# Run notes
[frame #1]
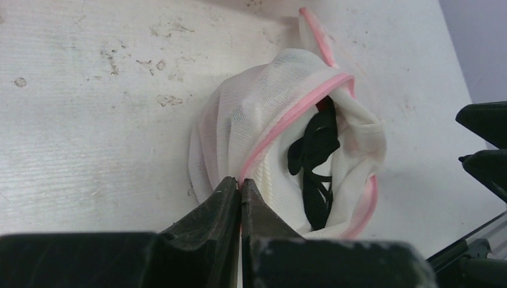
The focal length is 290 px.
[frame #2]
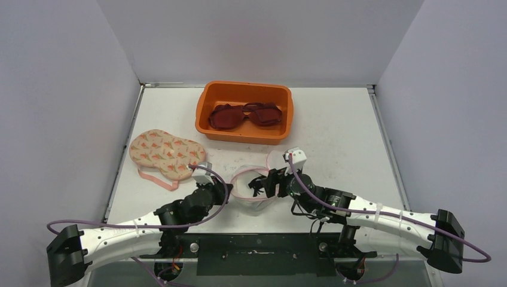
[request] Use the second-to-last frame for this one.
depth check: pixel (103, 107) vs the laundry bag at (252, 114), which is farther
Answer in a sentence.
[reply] I think pixel (103, 107).
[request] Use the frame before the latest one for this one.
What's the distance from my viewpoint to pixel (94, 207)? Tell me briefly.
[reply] 0.195 meters, roughly.
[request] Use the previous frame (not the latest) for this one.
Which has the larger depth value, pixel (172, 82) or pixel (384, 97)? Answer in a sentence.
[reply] It would be pixel (384, 97).
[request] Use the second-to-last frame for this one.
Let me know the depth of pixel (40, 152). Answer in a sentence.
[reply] I'd estimate 0.186 meters.
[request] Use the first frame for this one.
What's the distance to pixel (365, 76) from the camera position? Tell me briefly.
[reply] About 0.407 meters from the camera.
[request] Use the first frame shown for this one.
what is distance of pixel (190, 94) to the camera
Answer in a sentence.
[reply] I'd estimate 0.256 meters.
